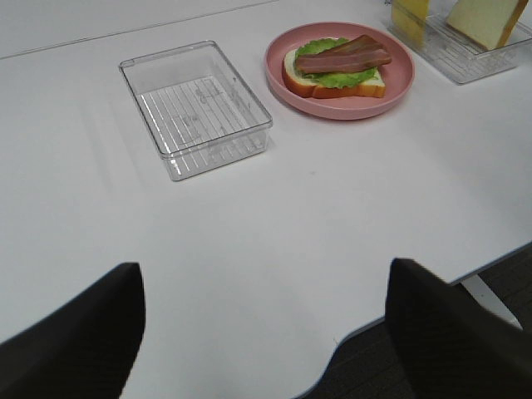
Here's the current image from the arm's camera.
Q: The sandwich near (329, 66): how wide in mm?
A: approximately 135 millimeters
Q: Next: overall length of the pinched strip near (362, 53). (Unit: mm)
A: approximately 126 millimeters
Q: How far does the pinched strip near (362, 53) lie from the point of view of this shot in mm?
A: approximately 571 millimeters
Q: Tell me how far it is between the pinched strip near (362, 53) and the plate near (397, 74). (Unit: mm)
A: approximately 61 millimeters
